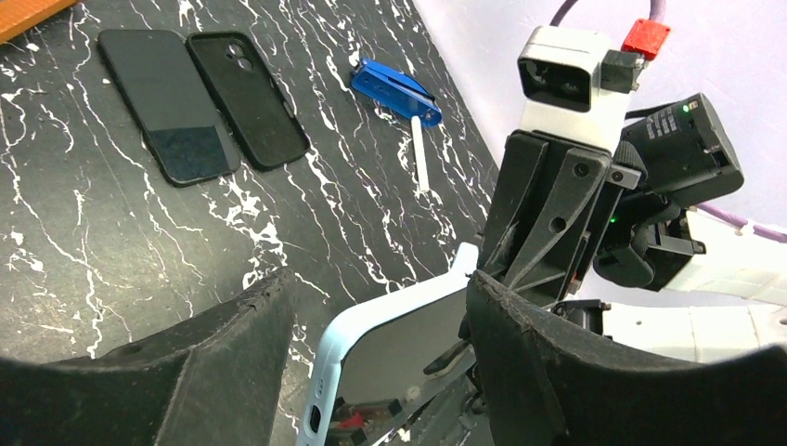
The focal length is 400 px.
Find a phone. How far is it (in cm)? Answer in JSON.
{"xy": [148, 62], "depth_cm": 35.6}
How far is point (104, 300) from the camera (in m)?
0.284
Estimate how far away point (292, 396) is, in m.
0.353
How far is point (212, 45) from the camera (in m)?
0.410
